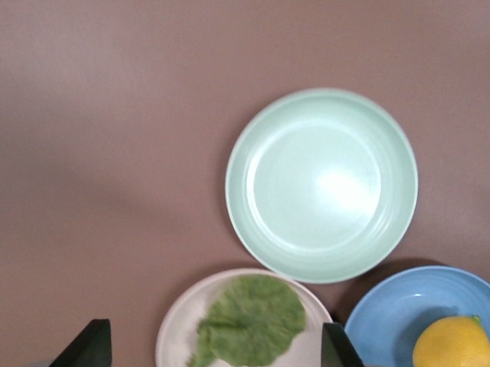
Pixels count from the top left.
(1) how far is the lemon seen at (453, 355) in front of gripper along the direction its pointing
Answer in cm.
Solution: 17.3 cm
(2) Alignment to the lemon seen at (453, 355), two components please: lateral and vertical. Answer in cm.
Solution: right 21.8 cm / down 10.0 cm
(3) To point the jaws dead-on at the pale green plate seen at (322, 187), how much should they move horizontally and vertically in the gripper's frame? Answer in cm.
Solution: right 9.8 cm / up 6.1 cm
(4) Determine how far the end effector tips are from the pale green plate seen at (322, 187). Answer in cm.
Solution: 25.4 cm
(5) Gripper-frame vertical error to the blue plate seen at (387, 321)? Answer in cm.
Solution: down 8.9 cm
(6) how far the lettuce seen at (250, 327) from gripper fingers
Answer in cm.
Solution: 24.0 cm
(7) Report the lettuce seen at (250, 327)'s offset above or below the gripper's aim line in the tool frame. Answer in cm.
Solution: down 9.2 cm
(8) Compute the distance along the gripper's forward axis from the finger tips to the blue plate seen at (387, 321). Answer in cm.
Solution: 22.8 cm
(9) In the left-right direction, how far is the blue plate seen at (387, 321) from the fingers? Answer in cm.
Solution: right 17.6 cm
